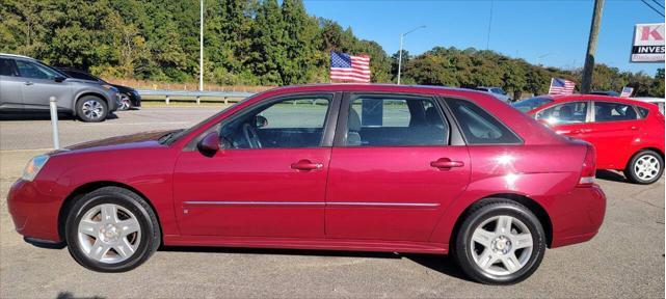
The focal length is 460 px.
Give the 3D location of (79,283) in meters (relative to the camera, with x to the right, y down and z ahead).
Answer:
(-1.91, 1.02, 3.49)

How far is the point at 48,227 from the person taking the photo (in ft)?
12.1

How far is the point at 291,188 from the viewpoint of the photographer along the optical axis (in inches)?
139

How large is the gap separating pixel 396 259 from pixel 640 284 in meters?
1.92

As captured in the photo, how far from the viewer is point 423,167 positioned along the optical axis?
11.5 feet

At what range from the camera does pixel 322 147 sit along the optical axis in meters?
3.58

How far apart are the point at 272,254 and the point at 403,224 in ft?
4.07

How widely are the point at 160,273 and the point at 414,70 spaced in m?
69.8

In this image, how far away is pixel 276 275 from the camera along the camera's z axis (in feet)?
12.1

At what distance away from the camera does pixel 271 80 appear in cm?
5934

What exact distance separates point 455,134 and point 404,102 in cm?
51

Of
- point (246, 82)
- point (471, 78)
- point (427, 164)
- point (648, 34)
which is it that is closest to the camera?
point (427, 164)

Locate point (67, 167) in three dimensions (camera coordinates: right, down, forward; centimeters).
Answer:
(-210, 14, 365)

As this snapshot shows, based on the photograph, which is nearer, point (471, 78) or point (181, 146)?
point (181, 146)

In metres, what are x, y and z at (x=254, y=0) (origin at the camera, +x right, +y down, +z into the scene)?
(-10.68, -20.17, 62.66)

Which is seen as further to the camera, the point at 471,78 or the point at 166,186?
the point at 471,78

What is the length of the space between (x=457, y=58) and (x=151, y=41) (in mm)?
47261

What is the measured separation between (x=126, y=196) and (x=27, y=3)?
4478 centimetres

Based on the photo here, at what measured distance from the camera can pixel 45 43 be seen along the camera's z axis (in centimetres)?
3997

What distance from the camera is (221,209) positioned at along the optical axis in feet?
11.8

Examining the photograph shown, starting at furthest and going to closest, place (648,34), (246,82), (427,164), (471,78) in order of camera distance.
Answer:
(471,78), (246,82), (648,34), (427,164)

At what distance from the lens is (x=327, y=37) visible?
2933 inches

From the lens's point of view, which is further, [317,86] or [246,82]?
[246,82]
